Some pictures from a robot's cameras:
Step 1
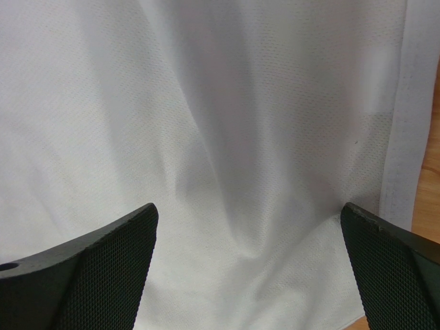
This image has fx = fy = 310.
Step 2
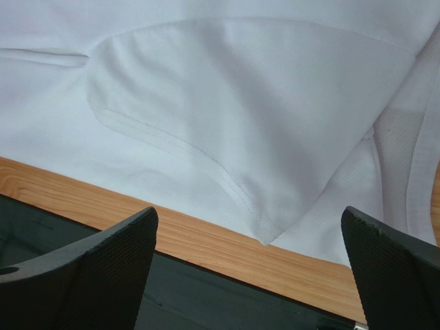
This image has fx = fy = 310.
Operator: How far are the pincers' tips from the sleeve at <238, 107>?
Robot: Approximately 3.0 inches
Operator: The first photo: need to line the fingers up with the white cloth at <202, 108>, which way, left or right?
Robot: Left
